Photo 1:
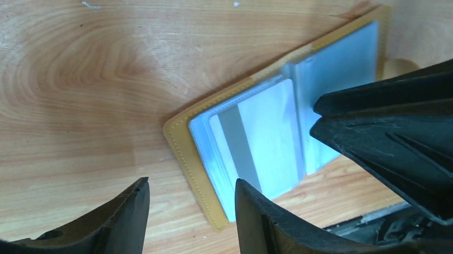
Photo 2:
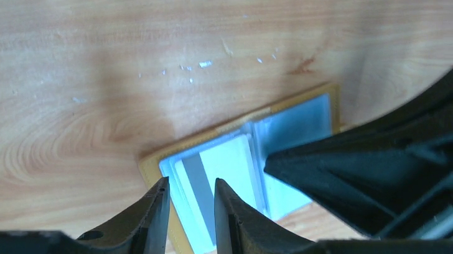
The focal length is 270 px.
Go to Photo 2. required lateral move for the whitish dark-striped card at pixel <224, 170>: right
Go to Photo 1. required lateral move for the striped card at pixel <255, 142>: right
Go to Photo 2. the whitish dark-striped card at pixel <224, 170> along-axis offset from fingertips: 4 cm
